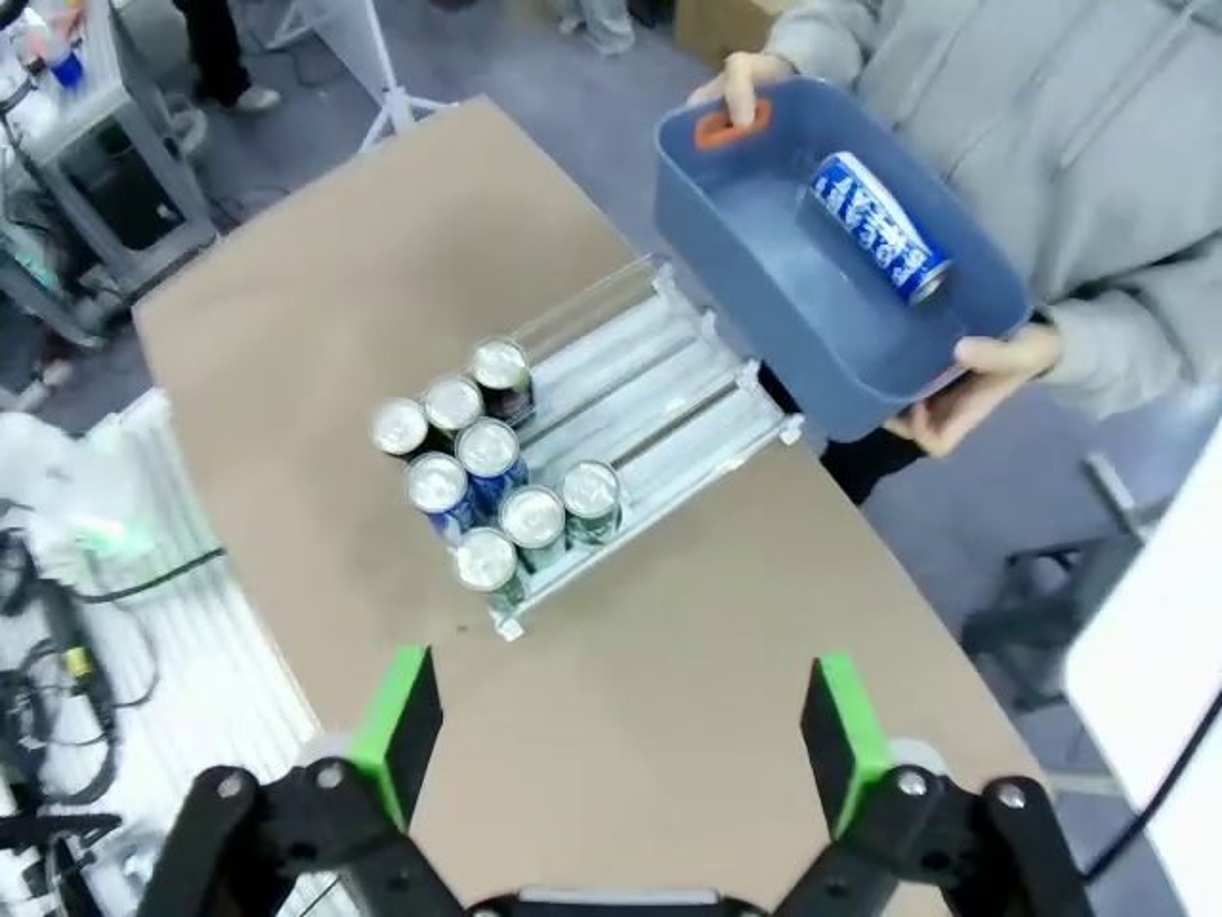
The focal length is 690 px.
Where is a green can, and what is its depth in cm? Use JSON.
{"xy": [592, 497], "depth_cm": 56.5}
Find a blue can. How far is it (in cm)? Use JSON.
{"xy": [846, 186], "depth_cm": 51.0}
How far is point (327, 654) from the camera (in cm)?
65.6
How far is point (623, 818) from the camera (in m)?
0.613
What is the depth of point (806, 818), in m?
0.610
